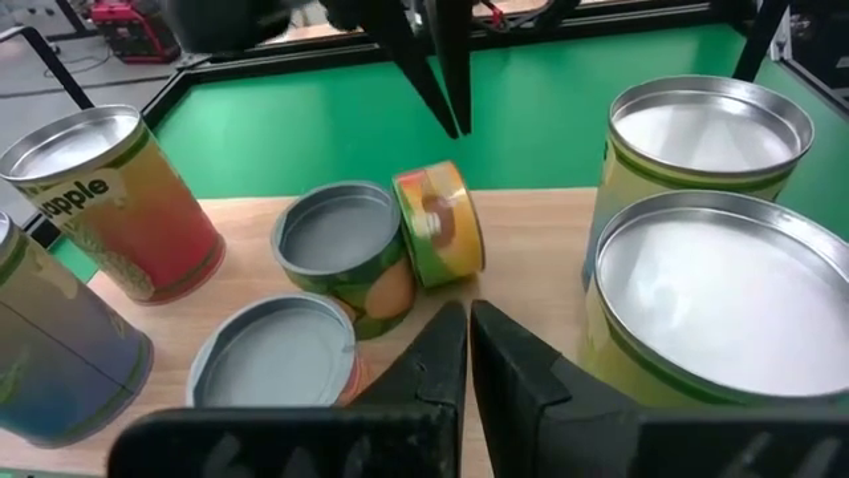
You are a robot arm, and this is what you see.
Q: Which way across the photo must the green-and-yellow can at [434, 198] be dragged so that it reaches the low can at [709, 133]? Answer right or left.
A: right
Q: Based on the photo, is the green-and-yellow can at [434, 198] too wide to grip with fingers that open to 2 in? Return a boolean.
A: false
